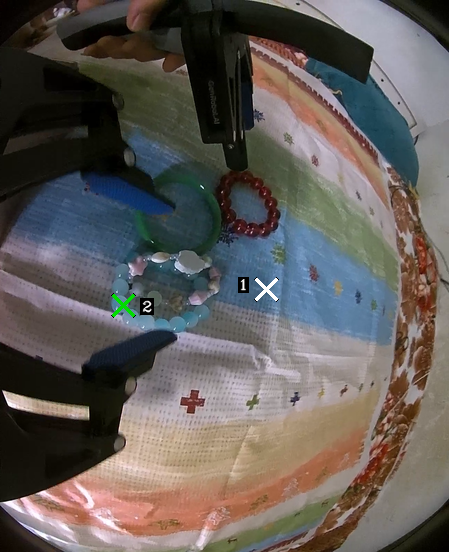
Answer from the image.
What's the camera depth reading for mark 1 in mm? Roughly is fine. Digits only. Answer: 189
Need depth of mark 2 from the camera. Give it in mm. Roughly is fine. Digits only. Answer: 126
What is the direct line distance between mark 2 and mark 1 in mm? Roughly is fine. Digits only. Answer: 121
